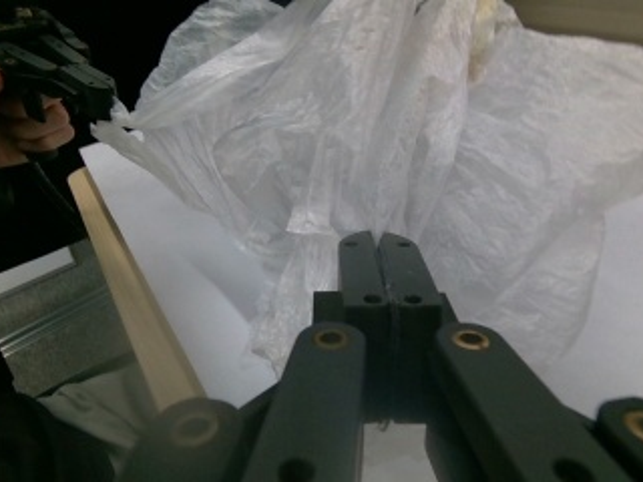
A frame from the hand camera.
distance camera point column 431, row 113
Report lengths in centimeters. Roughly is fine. Approximately 15 cm.
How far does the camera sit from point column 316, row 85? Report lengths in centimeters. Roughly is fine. It's 17 cm away.
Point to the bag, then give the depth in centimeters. column 433, row 141, 15 cm
